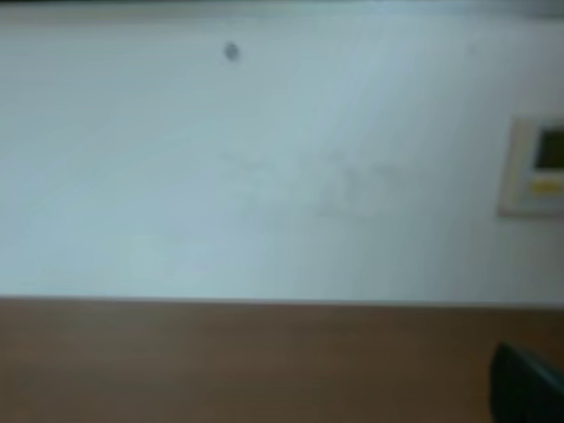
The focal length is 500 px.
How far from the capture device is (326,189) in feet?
2.14

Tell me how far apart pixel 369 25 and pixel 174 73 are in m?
0.23

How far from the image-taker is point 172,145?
0.61 m

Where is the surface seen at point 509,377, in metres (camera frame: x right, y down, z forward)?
(0.040, 0.029, 0.095)

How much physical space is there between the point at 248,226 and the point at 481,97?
0.32 metres

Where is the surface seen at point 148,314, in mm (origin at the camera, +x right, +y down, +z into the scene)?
(-179, 137, 652)

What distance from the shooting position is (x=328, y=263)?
0.69 m

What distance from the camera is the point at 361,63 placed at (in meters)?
0.60

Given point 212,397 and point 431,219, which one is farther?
point 431,219

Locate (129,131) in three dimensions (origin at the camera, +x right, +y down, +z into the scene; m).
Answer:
(-0.191, -0.100, 0.604)

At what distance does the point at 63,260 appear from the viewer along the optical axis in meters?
0.66

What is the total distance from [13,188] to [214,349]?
1.105ft

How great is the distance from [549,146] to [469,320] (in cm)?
23.8

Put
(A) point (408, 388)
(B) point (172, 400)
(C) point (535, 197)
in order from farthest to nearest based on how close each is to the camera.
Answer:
1. (C) point (535, 197)
2. (A) point (408, 388)
3. (B) point (172, 400)

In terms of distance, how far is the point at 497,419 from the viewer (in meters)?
0.10

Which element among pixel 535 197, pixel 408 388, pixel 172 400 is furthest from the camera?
pixel 535 197

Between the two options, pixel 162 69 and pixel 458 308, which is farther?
pixel 458 308

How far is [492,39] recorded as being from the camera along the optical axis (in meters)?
0.60

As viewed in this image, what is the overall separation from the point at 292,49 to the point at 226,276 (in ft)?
1.01

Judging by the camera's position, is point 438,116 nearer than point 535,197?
Yes

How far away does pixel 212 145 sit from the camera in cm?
61.9

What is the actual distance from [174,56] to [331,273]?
0.35m

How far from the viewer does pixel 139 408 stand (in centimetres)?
49.2
